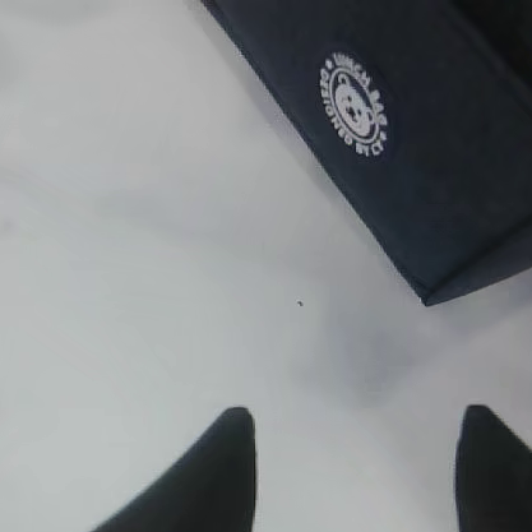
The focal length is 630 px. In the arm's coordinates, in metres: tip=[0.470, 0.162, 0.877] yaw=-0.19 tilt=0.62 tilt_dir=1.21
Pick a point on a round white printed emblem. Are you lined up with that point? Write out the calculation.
Round white printed emblem: pixel (355, 105)
Spot straight below the gripper: (312, 444)
Gap right in the picture ≈ 0.006 m
Gap up in the picture ≈ 0.102 m
Picture right, in the arm's axes = (cos(yaw), sin(yaw)) = (cos(-0.19), sin(-0.19)) = (0.982, -0.189)
Picture up, in the arm's axes = (-sin(yaw), cos(yaw)) = (0.189, 0.982)
Move = gap right × picture right + gap up × picture up = 0.006 × (0.982, -0.189) + 0.102 × (0.189, 0.982) = (0.025, 0.099) m
Goal = tip + move = (0.470, 0.162) + (0.025, 0.099) = (0.495, 0.261) m
Length of the move = √(0.025² + 0.099²) = 0.102 m
Lined up (within 0.02 m)? 0.102 ≥ 0.02, so no
